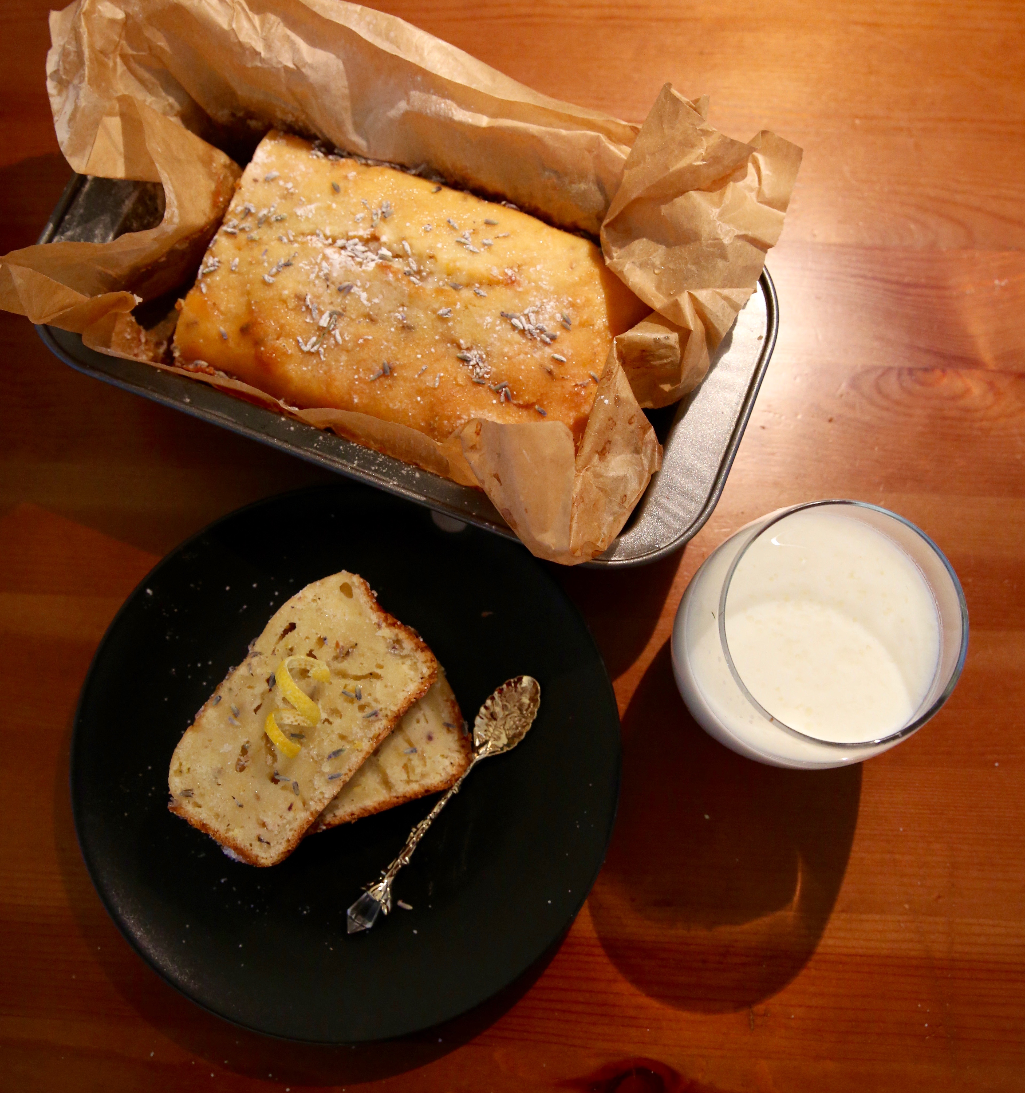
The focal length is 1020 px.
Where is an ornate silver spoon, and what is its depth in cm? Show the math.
Position in the image: (486, 743)
Endpoints: (349, 931), (532, 678)
Size in pixels = sqrt((532 - 349)^2 + (931 - 678)^2) = 312 px
True size ≈ 11.2 cm
Distance = focal length * true size / size in pixels = 1020 * 11.2 / 312 = 36.6 cm
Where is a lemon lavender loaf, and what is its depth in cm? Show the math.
Position in the image: (400, 298)
Endpoints: (203, 259), (633, 325)
Size in pixels = sqrt((633 - 203)^2 + (325 - 259)^2) = 435 px
True size ≈ 15.2 cm
Distance = focal length * true size / size in pixels = 1020 * 15.2 / 435 = 35.6 cm
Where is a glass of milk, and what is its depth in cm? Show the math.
Position in the image: (821, 634)
Endpoints: (679, 684), (958, 586)
Size in pixels = sqrt((958 - 679)^2 + (684 - 586)^2) = 296 px
True size ≈ 9.6 cm
Distance = focal length * true size / size in pixels = 1020 * 9.6 / 296 = 33.1 cm
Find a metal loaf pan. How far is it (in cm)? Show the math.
Position in the image: (675, 426)
Endpoints: (36, 328), (730, 465)
Size in pixels = sqrt((730 - 36)^2 + (465 - 328)^2) = 707 px
True size ≈ 23.6 cm
Distance = focal length * true size / size in pixels = 1020 * 23.6 / 707 = 34.0 cm
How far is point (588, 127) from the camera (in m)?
0.350
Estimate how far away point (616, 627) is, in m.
0.391
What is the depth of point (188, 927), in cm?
35.8
